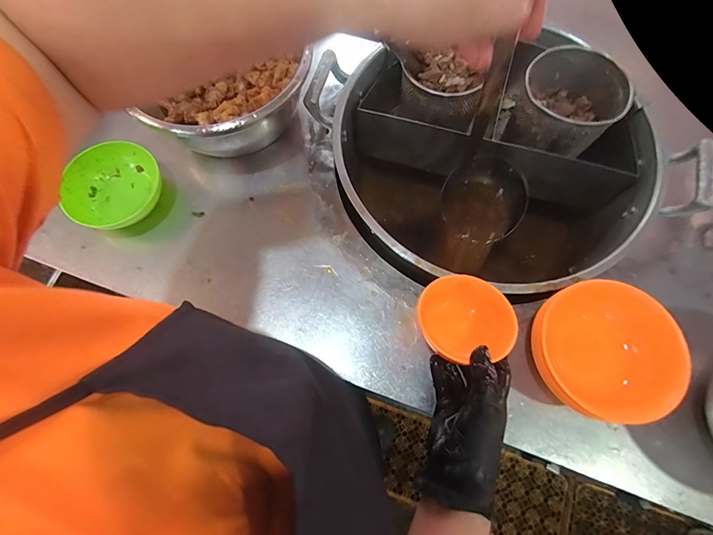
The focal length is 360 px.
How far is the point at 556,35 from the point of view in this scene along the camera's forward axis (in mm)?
561

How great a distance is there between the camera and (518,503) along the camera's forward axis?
4.017 ft

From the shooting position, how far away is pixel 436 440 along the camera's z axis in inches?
14.09

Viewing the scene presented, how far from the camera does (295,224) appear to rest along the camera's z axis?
0.539 m

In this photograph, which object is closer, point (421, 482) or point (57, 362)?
point (57, 362)

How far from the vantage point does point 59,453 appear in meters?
0.155

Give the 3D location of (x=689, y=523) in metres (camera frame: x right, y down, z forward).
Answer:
(1.108, 0.849, 1.207)

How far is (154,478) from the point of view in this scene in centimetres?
17.8

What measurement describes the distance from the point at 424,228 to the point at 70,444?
640mm

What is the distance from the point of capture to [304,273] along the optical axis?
511 millimetres

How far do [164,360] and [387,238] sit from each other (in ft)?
1.075

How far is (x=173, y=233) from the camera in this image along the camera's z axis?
1.745ft

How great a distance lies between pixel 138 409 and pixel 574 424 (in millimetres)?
486

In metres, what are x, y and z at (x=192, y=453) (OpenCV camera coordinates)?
(-0.090, 0.102, 0.201)

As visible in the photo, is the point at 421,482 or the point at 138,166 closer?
the point at 421,482

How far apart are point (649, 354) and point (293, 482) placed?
411 mm

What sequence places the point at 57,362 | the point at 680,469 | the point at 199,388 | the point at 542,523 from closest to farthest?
the point at 57,362, the point at 199,388, the point at 680,469, the point at 542,523

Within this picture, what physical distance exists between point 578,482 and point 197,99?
1585 millimetres

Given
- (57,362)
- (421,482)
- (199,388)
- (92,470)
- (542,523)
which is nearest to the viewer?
(92,470)

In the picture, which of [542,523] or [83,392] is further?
[542,523]

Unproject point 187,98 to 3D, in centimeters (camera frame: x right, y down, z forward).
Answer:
(-26.8, -26.8, 57.6)

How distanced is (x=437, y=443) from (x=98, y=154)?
58.8 cm

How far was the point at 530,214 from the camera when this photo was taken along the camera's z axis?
25.40 inches
